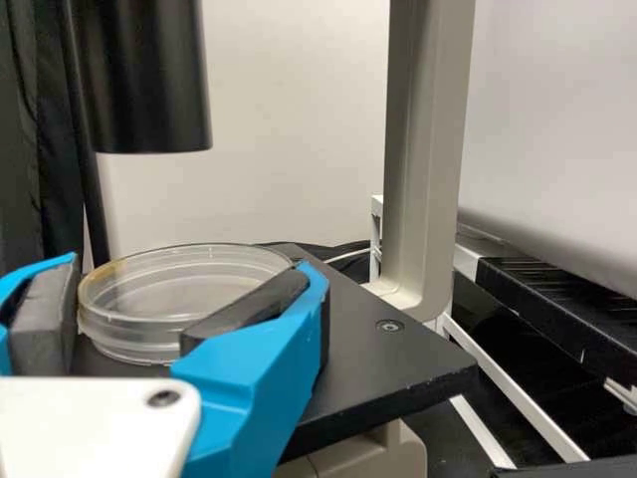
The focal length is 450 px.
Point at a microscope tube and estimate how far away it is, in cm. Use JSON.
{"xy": [150, 81], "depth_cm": 15.2}
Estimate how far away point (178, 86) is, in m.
0.157
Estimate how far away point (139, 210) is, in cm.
94.0
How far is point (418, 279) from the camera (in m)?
0.247
